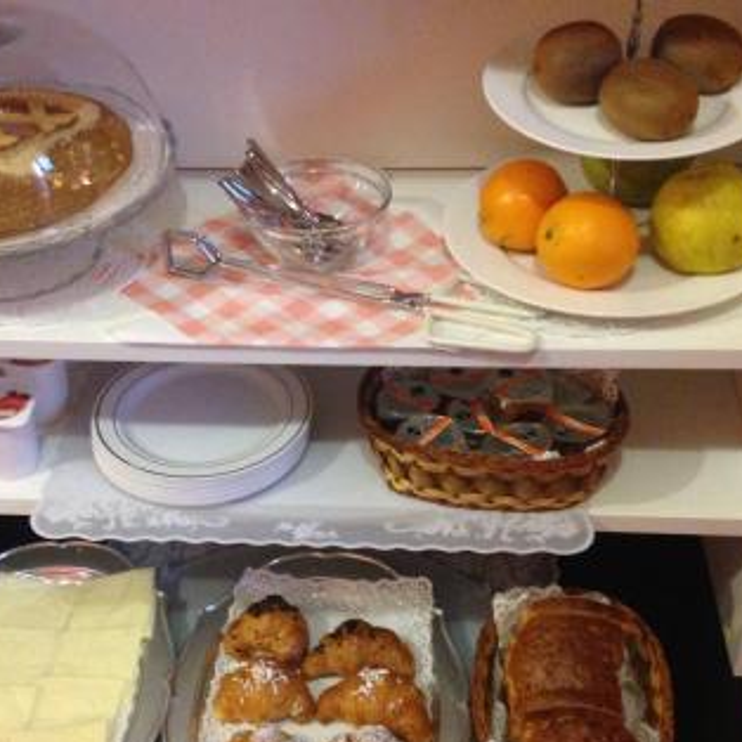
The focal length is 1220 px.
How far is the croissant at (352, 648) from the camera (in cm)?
104.6
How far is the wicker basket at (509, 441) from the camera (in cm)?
98.3
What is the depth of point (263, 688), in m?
1.013
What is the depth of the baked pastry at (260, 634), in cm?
105.3
